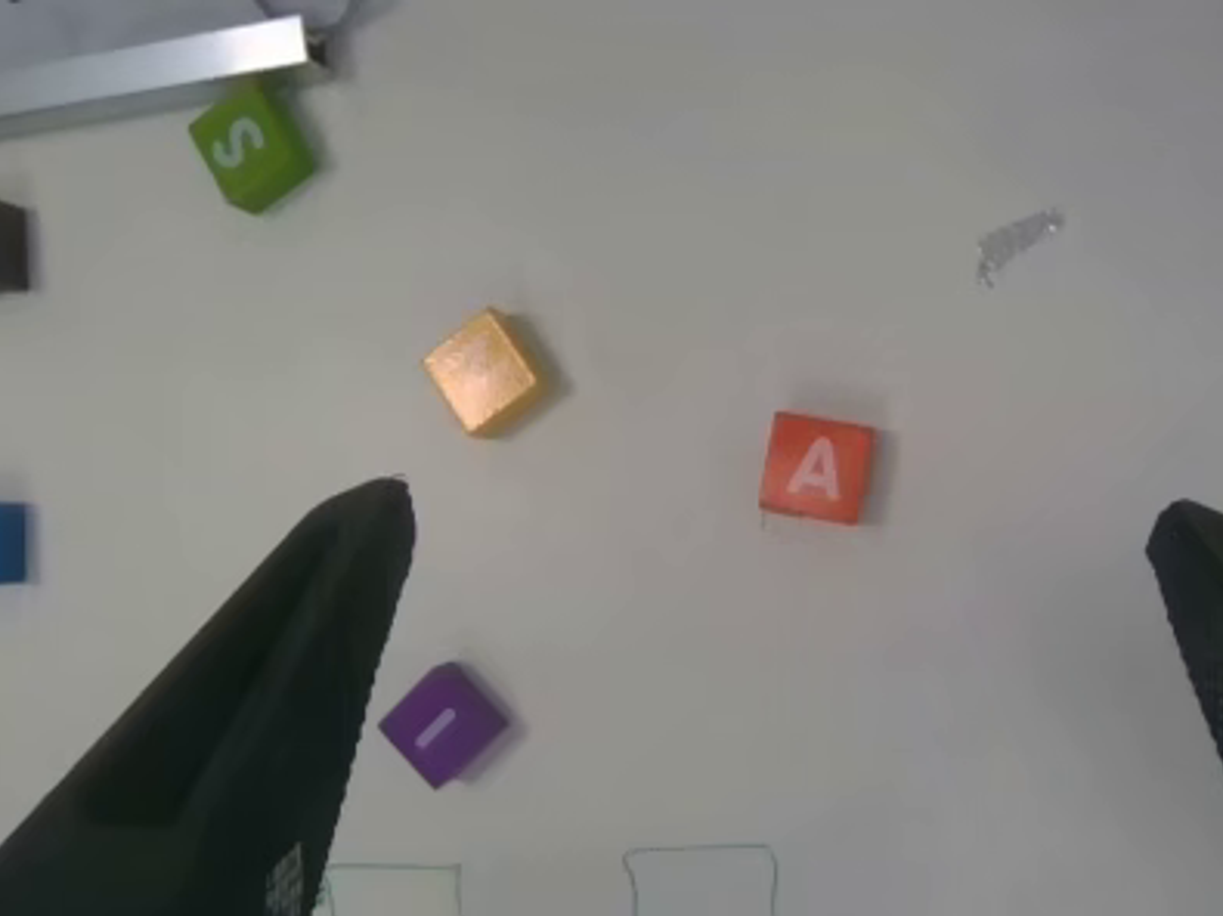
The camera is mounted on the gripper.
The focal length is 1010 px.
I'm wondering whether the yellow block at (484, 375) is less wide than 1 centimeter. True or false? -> false
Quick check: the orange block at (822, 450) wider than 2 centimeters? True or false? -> true
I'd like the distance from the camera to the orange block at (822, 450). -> 30.1 centimeters
